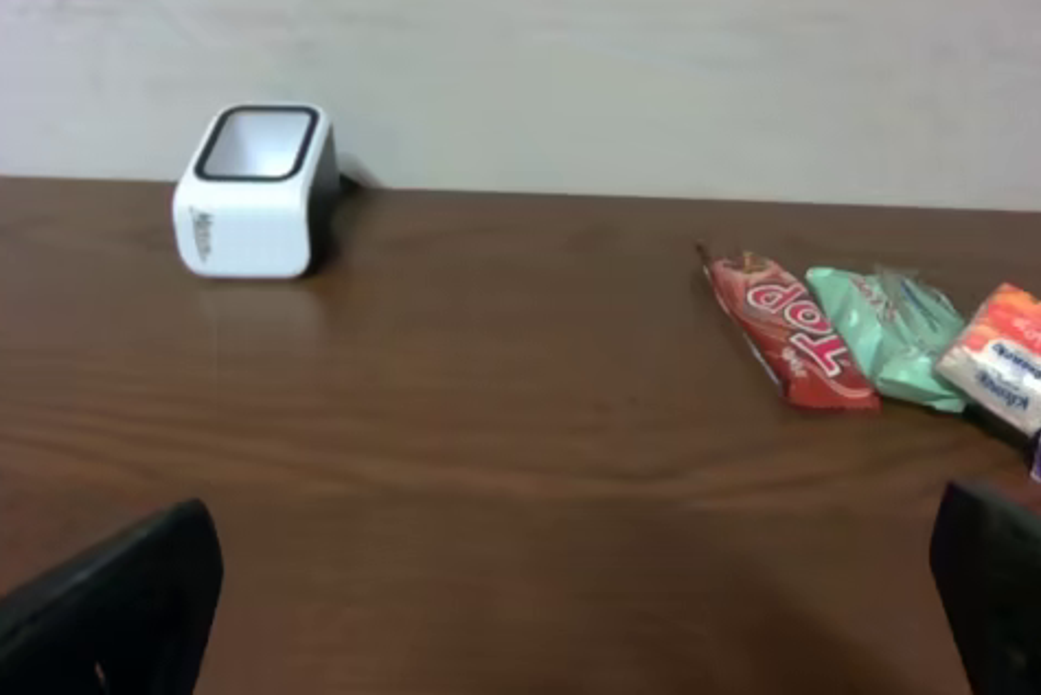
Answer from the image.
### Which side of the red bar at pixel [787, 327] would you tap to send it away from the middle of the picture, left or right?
left

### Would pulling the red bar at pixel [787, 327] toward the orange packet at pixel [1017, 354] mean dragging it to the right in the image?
yes

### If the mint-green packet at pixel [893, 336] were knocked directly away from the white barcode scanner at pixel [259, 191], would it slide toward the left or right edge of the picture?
right

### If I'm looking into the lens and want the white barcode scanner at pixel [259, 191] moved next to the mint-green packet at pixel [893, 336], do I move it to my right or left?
left

